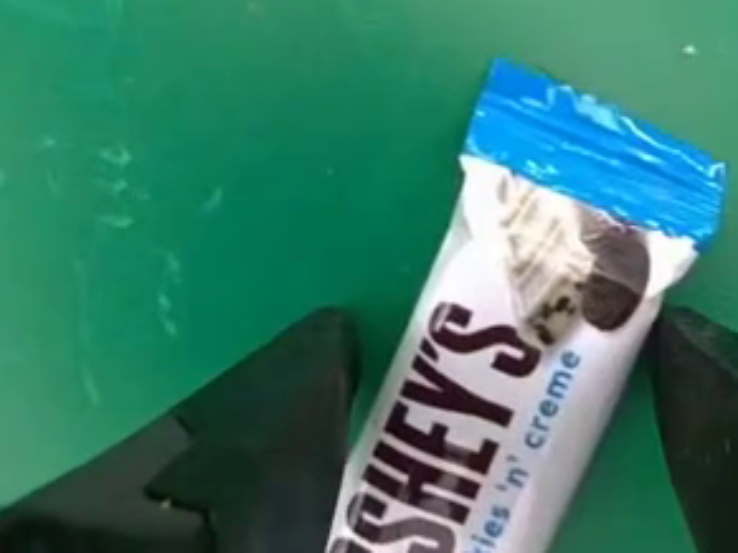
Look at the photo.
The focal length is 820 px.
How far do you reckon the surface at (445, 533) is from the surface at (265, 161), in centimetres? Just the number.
5.1

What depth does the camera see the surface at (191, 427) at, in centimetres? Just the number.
7.2

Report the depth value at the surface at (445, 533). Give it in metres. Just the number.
0.104

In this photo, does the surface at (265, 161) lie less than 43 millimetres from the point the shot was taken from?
nope

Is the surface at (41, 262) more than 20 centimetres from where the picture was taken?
nope

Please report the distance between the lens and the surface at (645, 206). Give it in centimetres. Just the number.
9.4

